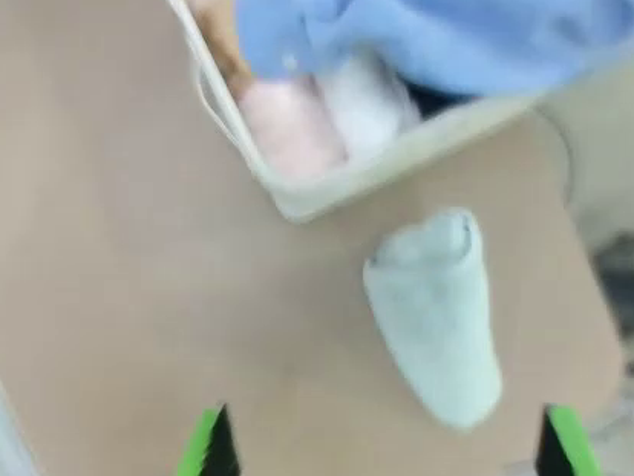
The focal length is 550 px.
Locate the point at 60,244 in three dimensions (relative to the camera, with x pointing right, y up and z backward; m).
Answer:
(-0.247, -0.003, -0.498)

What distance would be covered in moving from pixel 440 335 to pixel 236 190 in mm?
231

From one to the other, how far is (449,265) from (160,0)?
40.0 centimetres

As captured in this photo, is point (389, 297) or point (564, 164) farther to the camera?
point (564, 164)

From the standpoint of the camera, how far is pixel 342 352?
1.675 ft

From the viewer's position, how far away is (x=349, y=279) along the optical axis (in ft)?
1.689

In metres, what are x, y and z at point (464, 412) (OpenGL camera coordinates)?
(0.134, -0.160, -0.480)

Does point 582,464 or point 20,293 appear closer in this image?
point 582,464

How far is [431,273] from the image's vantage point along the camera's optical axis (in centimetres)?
34.7

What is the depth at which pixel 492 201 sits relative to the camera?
0.528m

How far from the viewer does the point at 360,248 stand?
0.517 metres

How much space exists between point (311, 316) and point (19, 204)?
30.9cm

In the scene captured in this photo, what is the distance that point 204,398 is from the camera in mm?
500

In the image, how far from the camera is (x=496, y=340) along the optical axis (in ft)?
1.710

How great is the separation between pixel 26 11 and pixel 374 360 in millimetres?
513

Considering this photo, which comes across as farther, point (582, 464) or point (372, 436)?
point (372, 436)

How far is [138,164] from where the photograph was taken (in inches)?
19.98

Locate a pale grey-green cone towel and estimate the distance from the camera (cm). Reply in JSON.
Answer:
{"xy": [437, 319], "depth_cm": 38.9}
